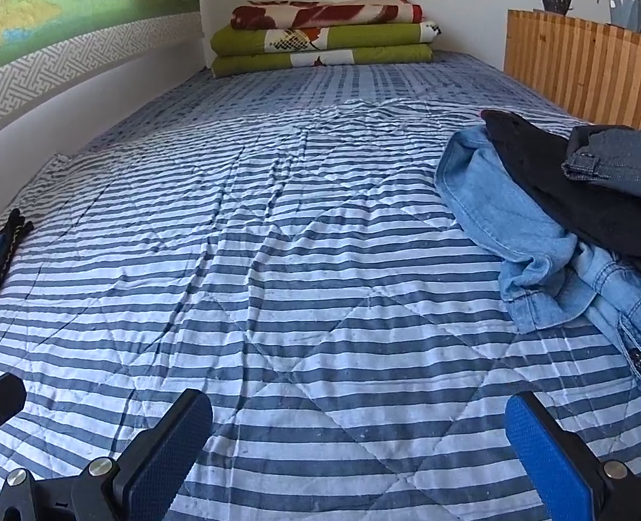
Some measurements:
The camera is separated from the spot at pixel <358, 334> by 0.253 m.
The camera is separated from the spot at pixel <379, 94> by 0.798 m.
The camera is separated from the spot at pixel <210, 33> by 1.536 m.
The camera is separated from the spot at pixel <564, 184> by 0.300 m.
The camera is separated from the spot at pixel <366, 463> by 0.180 m.
